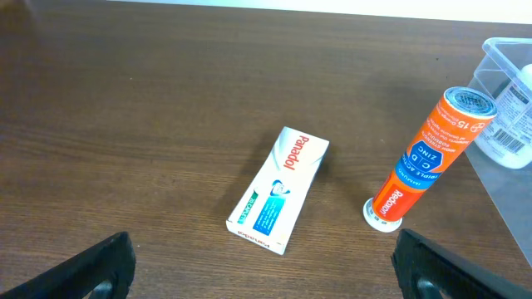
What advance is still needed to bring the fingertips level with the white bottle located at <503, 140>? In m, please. The white bottle located at <503, 140> is 0.165 m ahead.
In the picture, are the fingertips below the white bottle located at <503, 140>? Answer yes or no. Yes.
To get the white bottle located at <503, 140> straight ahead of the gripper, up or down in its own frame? In the gripper's frame, the vertical direction toward the white bottle located at <503, 140> is down.
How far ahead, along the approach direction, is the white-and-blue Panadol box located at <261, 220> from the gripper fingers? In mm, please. Around 97 mm to go.
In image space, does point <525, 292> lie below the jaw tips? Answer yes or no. Yes.
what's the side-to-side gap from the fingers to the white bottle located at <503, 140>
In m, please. Around 0.228 m to the right.
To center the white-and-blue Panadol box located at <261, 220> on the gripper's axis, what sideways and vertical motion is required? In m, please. The sideways and vertical offset from the gripper's axis to the white-and-blue Panadol box located at <261, 220> is 0.004 m to the left and 0.072 m down.
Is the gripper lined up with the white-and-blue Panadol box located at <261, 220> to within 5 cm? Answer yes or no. No.
